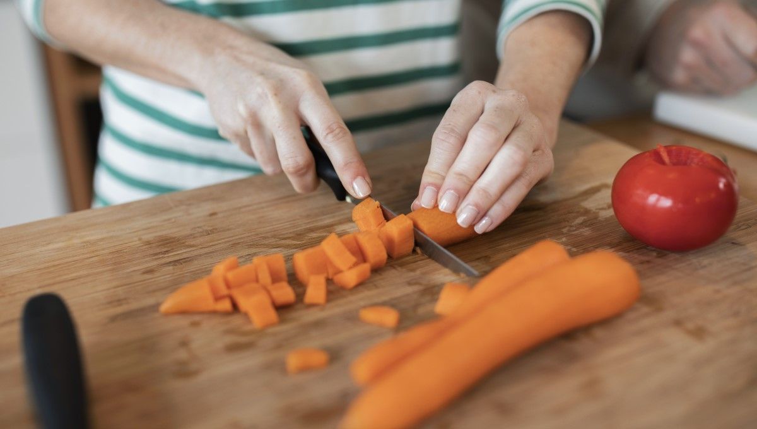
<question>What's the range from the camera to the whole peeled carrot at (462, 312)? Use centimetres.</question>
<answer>About 55.8 centimetres</answer>
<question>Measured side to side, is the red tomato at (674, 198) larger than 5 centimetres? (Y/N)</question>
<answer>Y</answer>
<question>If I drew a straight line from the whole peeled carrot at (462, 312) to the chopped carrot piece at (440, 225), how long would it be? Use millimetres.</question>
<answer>About 96 millimetres</answer>
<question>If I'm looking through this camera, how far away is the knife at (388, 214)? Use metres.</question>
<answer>About 0.666 metres</answer>
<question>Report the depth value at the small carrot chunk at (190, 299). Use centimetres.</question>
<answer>About 58.6 centimetres</answer>
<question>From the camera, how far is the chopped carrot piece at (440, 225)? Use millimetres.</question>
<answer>About 641 millimetres</answer>
